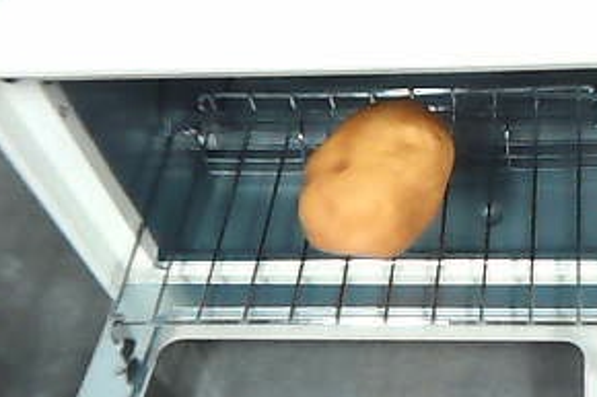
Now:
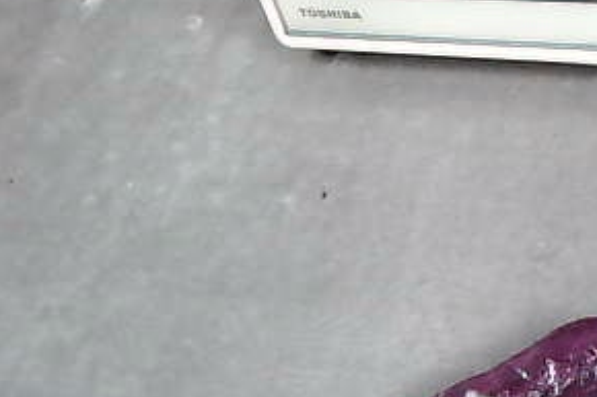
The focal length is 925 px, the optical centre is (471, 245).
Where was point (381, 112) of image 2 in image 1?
[245, 373]
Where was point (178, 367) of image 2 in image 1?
out of view
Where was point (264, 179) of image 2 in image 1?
out of view
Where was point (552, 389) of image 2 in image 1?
out of view
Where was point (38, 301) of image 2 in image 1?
out of view
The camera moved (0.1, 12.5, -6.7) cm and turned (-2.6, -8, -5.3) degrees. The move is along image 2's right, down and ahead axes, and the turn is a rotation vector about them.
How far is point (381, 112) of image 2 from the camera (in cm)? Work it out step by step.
Same point in image 1: (245, 373)
Lens distortion: small
Corrected for the turn = (245, 373) rotated by (2.6, 8, 5.3) degrees = (370, 313)
Shift in y = 313 - 112 = 201 px
Pixels from centre = 313 - 245 = 68 px
Depth = (focal length × move down - pixels from centre × move ahead) / shift = (925 × 12.5 - 68 × (-6.7)) / 201 = (11562.5 - (-455.6)) / 201 = 12018.1 / 201 = 59.8 cm
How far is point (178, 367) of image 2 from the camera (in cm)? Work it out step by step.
Same point in image 1: out of view, so can't triangulate
Estimated depth ≈ 50.6 cm
